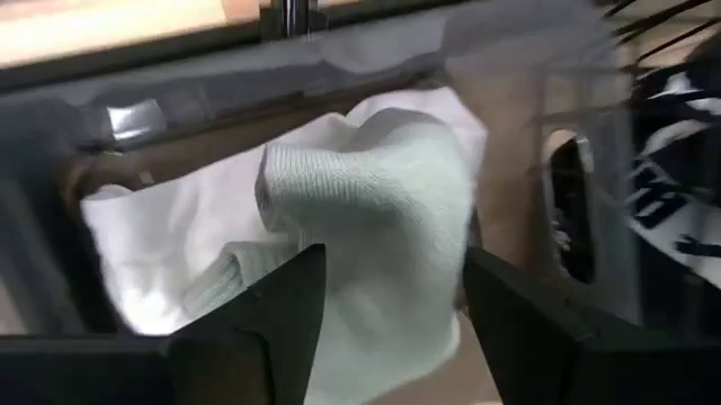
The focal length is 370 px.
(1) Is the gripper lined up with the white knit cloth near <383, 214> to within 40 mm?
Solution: yep
